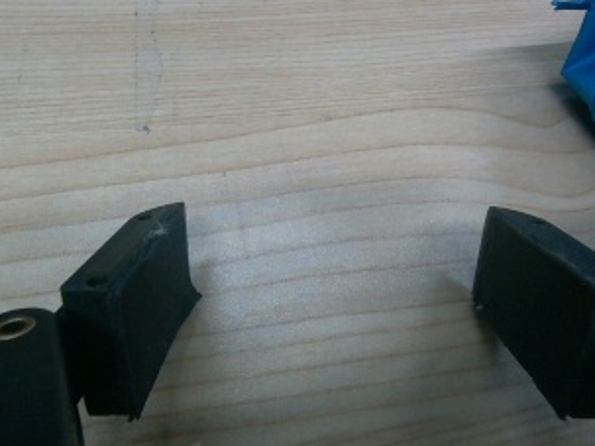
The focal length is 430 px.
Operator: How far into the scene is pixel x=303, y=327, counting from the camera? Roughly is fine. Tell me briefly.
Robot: Looking through the camera, pixel x=303, y=327 is about 100 mm away.
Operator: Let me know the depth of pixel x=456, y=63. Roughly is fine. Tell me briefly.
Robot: Relative to the camera, pixel x=456, y=63 sits at a depth of 141 mm.
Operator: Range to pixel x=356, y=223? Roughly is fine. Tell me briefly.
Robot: The camera sees pixel x=356, y=223 at a depth of 113 mm.
